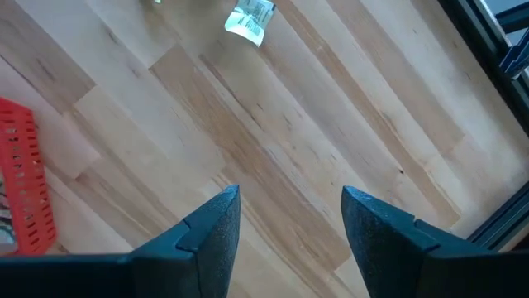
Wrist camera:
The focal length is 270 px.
jaw alignment to the stray sachet seen at column 249, row 19 = left: 29 mm, up: 82 mm
distance, fingertips to the red basket seen at column 21, row 161 = 237 mm
axial distance tip to the stray sachet seen at column 249, row 19 = 181 mm
